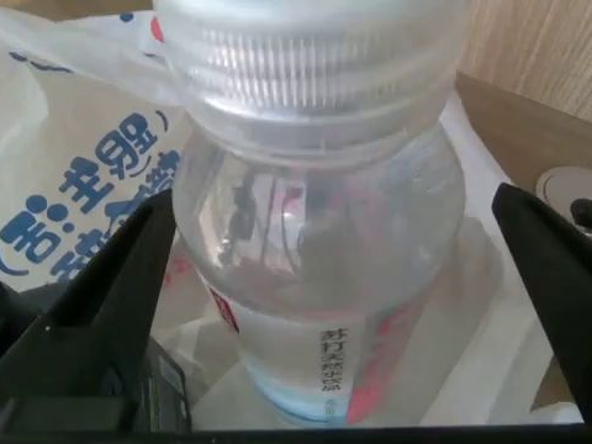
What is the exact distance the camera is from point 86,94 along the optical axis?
0.668 ft

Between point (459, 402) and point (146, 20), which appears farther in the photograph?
point (146, 20)

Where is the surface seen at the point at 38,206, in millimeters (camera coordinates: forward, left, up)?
(200, 128, 8)

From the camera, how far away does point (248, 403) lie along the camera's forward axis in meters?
0.194

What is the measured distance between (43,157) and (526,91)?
0.338 meters

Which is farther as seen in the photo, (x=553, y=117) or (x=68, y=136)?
(x=553, y=117)

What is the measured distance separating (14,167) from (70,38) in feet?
0.216

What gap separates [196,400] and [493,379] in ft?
0.450

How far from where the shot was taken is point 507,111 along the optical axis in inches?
12.64

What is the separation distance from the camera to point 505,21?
297mm

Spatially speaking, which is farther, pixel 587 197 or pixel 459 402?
pixel 587 197

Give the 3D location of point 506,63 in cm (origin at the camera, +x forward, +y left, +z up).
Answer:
(31.4, -16.8, 12.7)

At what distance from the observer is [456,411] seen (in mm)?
135

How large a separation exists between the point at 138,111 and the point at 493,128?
258 millimetres

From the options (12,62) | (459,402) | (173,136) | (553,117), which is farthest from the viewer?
(553,117)

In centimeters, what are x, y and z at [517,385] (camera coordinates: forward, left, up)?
(13.6, -7.6, -5.6)

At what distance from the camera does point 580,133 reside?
0.977 ft

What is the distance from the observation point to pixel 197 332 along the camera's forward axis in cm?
22.2

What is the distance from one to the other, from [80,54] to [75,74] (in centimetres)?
2.6

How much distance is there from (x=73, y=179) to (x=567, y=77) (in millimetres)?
335

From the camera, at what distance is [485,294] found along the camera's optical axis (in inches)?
6.98

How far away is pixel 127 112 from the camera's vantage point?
216 mm

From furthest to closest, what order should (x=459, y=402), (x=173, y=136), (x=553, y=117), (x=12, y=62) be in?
(x=553, y=117), (x=173, y=136), (x=12, y=62), (x=459, y=402)
